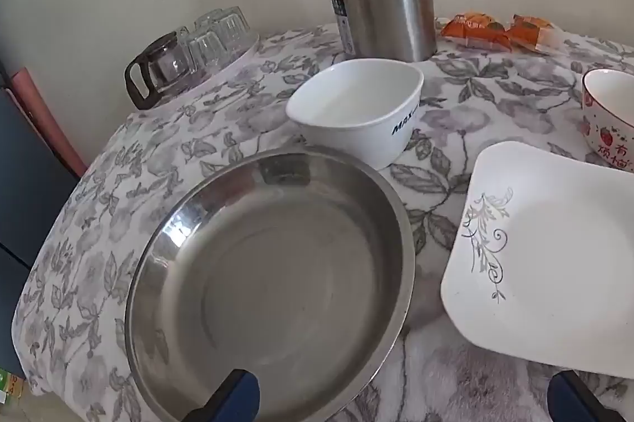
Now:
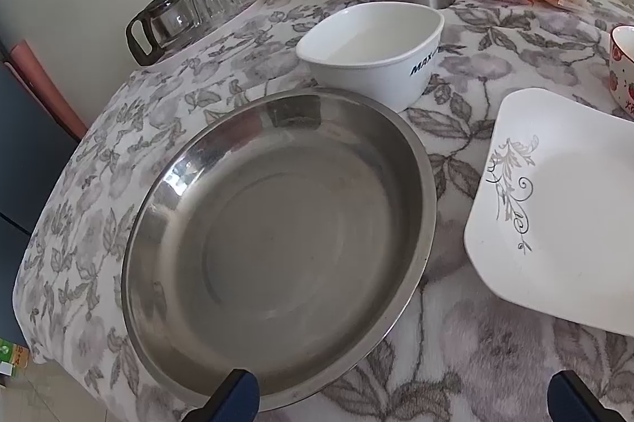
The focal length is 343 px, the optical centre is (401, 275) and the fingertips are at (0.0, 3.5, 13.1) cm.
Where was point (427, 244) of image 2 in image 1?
[407, 296]
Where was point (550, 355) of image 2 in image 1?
[524, 394]
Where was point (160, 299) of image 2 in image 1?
[162, 344]
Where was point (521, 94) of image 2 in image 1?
[497, 149]
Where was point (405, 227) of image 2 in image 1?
[387, 280]
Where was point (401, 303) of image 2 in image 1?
[385, 349]
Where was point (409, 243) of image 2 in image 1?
[391, 295]
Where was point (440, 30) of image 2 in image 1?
[419, 88]
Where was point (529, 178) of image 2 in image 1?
[503, 230]
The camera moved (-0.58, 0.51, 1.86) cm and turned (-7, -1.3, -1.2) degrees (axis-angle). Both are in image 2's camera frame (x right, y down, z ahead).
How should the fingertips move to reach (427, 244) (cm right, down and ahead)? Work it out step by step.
In image 1: (407, 296)
Lens distortion: too large to triangulate
Depth by eye ~ 17.1 cm
Right of the camera = (x - centre x) * depth / focal length = (427 - 401) * 17.1 / 343 = 1.3 cm
Down from the camera = (y - centre y) * depth / focal length = (244 - 275) * 17.1 / 343 = -1.5 cm
From the fingertips = (right, down, depth) - fingertips = (1.3, -1.5, 17.1) - (0.0, 3.5, 13.1) = (1.3, -5.0, 4.0) cm
If I closed now, would that point be between the fingertips? no
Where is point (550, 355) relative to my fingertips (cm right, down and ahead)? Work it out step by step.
In image 1: (524, 394)
Lens distortion: significant, but it mostly cancels in the depth
With the camera's turn undone = (524, 394) rotated by (7, 1.3, 1.2) degrees = (526, 352)
Parallax in x = 526 - 550 = -24 px
Pixels from centre = 526 - 401 = 125 px
Depth = (focal length * move right - pixels from centre * move ahead) / parallax = (343 * (-0.58) - 125 * 1.86) / (-24) = (-198.94 - 232.5) / (-24) = -431.44 / (-24) = 18.0 cm
Right of the camera ~ 8.6 cm
Down from the camera ~ 4.6 cm
From the fingertips = (right, down, depth) - fingertips = (8.6, 4.6, 18.0) - (0.0, 3.5, 13.1) = (8.6, 1.1, 4.9) cm
If I closed now, would that point be between the fingertips? no
